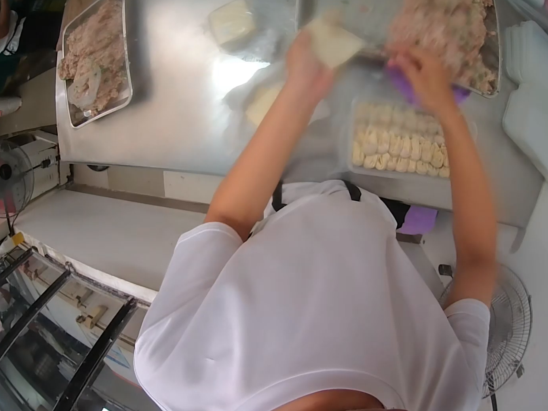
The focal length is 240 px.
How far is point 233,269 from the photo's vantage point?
239 millimetres

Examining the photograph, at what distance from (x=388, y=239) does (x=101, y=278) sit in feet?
3.949

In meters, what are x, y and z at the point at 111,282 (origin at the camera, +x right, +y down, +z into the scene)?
(-0.768, 0.359, 0.925)

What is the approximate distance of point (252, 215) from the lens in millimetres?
381

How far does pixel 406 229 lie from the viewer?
3.905ft

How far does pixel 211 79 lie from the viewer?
51.2 cm

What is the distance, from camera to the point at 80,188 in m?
1.783

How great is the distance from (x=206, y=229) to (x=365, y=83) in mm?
439

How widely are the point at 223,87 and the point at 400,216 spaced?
56.1 cm

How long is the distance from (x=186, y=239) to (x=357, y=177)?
1.409 feet

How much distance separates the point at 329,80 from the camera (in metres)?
0.318

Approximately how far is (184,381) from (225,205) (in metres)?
0.251

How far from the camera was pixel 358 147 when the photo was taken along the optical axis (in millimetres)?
483

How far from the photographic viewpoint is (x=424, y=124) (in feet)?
1.474

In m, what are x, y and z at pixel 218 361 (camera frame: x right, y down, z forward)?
(-0.047, 0.132, 0.172)

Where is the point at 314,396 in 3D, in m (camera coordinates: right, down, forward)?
(0.030, 0.139, 0.135)

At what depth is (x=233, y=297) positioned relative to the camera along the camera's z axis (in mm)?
211
